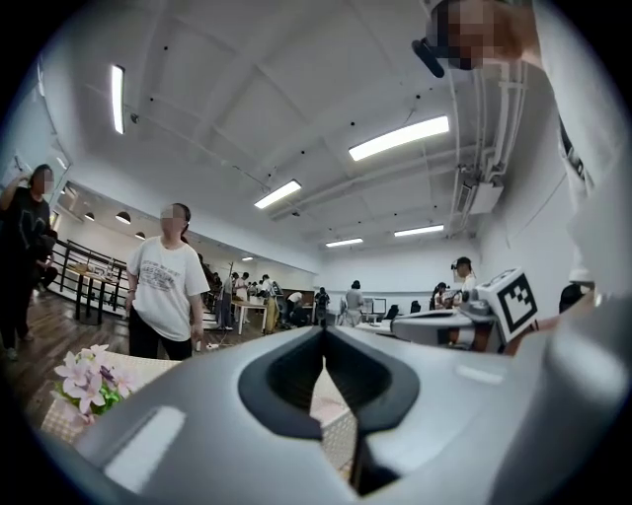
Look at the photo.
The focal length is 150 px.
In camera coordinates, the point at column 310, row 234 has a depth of 5.1 m.
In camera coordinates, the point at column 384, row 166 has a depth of 2.4 m.
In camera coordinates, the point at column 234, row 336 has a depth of 2.6 m.
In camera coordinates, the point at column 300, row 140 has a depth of 2.2 m.
